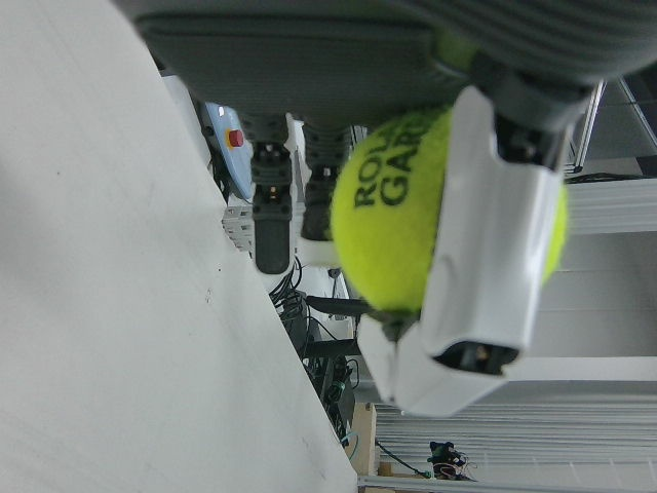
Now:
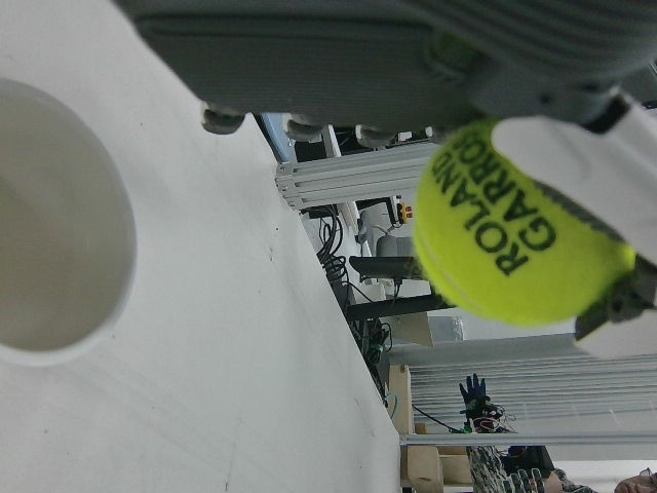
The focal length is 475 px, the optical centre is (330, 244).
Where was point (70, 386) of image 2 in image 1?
out of view
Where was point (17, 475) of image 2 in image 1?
out of view
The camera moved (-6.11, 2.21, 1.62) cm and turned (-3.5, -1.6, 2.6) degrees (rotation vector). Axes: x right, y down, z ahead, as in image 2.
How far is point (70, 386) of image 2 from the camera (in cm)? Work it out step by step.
Same point in image 1: out of view, so can't triangulate
Depth by eye ≈ 27.9 cm
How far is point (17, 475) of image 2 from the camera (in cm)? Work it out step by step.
Same point in image 1: out of view, so can't triangulate
Depth by eye ≈ 24.1 cm
